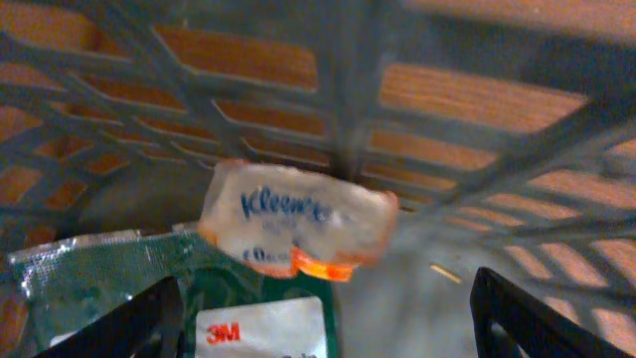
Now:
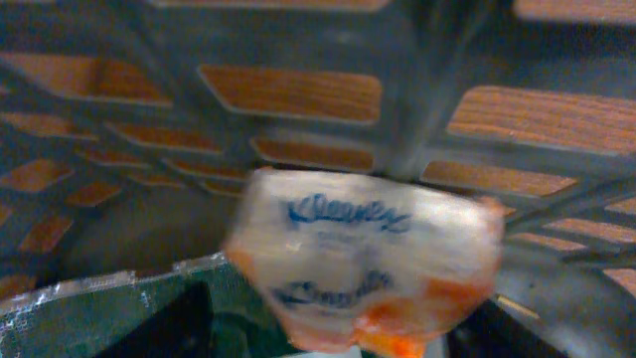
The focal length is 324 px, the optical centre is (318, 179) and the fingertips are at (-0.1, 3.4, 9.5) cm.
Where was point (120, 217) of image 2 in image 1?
[128, 184]
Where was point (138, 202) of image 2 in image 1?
[144, 172]
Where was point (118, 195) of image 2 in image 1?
[128, 166]
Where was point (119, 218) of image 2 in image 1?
[127, 184]
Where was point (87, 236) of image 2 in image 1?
[99, 198]
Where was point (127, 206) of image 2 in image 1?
[134, 175]
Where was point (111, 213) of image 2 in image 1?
[120, 180]
